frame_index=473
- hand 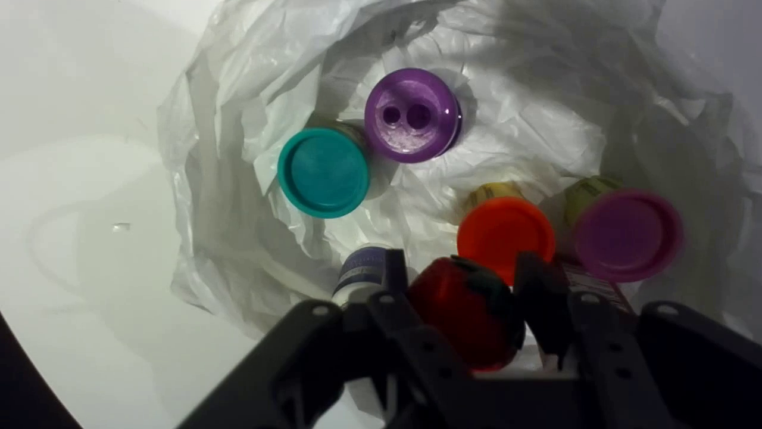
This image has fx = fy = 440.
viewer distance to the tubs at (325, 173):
9 inches
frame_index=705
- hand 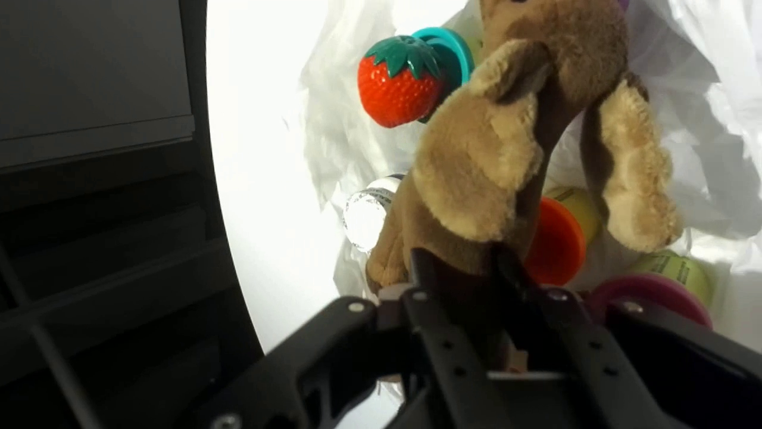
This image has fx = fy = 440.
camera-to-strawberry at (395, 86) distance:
8 inches
